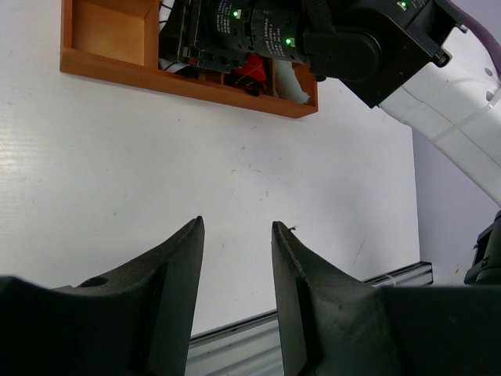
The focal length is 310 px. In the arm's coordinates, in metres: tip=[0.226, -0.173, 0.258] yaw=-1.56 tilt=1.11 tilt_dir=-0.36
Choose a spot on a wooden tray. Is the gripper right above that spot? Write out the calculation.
Wooden tray: at (108, 35)
Where the gripper would land: (114, 221)
Offset right in the picture ≈ -0.023 m
Offset up in the picture ≈ 0.213 m
Picture right, in the arm's axes = (cos(yaw), sin(yaw)) = (cos(-1.56), sin(-1.56)) = (0.011, -1.000)
Picture up, in the arm's axes = (-sin(yaw), cos(yaw)) = (1.000, 0.011)
Move = offset right × picture right + offset up × picture up = -0.023 × (0.011, -1.000) + 0.213 × (1.000, 0.011) = (0.213, 0.025) m
Target = tip + move = (0.226, -0.173) + (0.213, 0.025) = (0.439, -0.148) m
Length of the move = √(0.213² + 0.025²) = 0.214 m
Lined up (within 0.02 m)? 0.214 ≥ 0.02, so no
